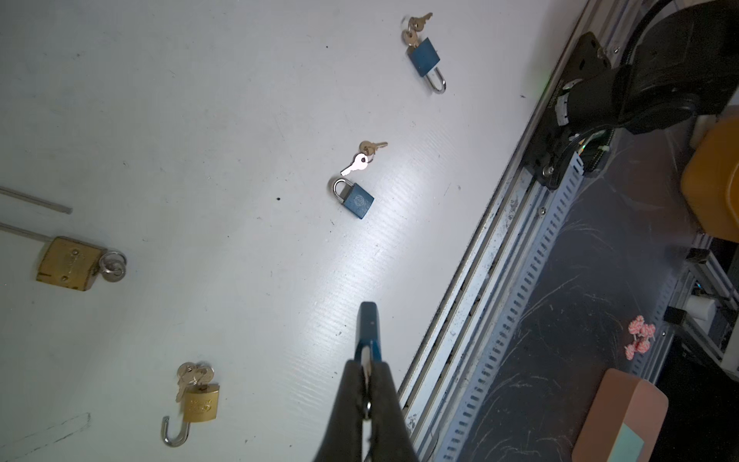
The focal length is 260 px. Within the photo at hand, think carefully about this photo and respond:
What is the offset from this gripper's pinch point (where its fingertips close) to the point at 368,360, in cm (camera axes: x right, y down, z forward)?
(0.1, -0.7, -0.1)

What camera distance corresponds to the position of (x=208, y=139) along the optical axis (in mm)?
208

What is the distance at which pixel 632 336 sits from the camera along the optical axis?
47.2 centimetres

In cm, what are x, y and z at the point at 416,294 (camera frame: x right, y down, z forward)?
(5.5, 6.9, 29.7)

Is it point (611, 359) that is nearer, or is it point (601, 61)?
point (601, 61)

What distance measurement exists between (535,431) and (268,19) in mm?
600

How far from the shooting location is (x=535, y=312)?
37.0cm

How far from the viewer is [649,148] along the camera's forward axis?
435 millimetres

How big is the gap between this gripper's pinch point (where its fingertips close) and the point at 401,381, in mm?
241

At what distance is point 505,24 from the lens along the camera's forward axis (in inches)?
11.99

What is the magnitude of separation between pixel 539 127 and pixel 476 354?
287 millimetres

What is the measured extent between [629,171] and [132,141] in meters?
0.646

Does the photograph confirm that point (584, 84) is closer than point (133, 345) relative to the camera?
No

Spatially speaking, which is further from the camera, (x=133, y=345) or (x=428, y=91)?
(x=428, y=91)

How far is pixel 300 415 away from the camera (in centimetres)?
26.1

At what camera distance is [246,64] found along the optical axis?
21.3 cm

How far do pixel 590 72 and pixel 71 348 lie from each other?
620 mm

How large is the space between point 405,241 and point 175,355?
232mm

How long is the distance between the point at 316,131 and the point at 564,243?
378 mm

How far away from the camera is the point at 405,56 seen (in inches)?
10.37

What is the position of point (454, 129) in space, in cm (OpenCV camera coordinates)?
(9.8, -10.8, 29.3)

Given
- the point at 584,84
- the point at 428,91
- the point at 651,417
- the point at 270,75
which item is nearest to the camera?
the point at 270,75

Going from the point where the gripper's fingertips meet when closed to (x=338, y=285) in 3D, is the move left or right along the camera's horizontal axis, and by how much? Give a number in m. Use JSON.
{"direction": "left", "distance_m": 0.029}

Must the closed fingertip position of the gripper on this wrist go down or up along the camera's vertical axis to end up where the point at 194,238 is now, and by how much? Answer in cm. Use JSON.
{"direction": "up", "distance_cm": 4.5}

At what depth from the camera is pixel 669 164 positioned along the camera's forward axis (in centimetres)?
46.1

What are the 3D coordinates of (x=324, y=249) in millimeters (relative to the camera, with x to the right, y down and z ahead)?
(-43, 17, 253)

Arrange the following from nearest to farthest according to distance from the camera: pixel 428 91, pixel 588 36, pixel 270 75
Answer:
pixel 270 75
pixel 428 91
pixel 588 36
